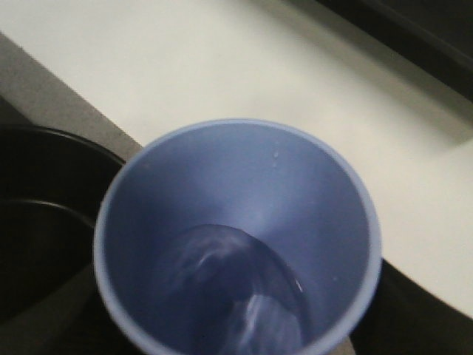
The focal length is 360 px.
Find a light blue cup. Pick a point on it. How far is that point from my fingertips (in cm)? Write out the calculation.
Where the fingertips would meet: at (241, 268), depth ≈ 11.7 cm
Light blue cup: at (244, 177), depth ≈ 13.4 cm
Forward = object depth - fingertip depth = 13.4 - 11.7 = 1.7 cm
Right of the fingertips ≈ 0.1 cm
Down from the fingertips ≈ -2.9 cm
Straight-line distance = √(forward² + right² + down²) = √(1.7² + 0.1² + (-2.9)²) = 3.4 cm
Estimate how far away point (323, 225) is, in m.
0.129
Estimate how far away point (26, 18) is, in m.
0.494
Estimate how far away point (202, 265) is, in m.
0.141
